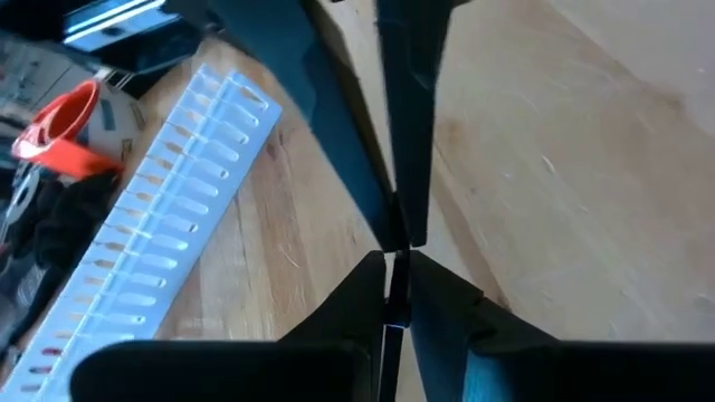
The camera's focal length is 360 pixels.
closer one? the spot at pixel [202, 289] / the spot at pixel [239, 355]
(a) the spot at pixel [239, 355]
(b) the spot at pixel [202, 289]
(a)
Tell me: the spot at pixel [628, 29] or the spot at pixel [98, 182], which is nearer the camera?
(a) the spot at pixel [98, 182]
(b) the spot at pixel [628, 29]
(b)
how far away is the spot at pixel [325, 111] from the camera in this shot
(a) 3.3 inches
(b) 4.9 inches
(a)
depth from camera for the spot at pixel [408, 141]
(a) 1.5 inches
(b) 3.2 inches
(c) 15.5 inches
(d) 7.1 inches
(b)
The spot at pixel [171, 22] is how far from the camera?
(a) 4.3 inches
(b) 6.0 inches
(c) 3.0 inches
(a)
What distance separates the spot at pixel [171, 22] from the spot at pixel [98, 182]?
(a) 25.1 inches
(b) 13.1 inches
(b)
